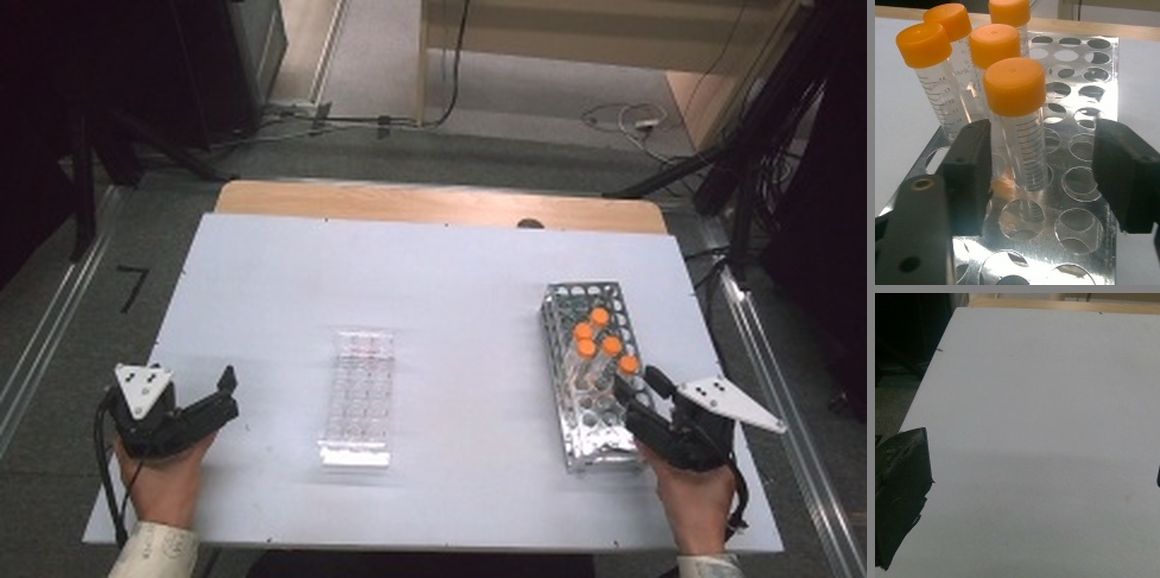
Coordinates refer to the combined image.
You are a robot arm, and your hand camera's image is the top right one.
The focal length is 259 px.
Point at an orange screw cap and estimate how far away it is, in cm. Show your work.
Position in the image: (1016, 89)
Edge pixels: (1015, 57), (1015, 115)
Apparent size = 115 - 57 = 58 px
True size ~ 1.9 cm
Depth = focal length * true size / apparent size = 259 * 1.9 / 58 = 8.5 cm
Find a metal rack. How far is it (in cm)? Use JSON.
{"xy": [1081, 178], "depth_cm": 12.1}
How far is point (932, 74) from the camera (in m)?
0.113
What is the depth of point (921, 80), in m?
0.116
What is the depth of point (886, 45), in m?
0.390
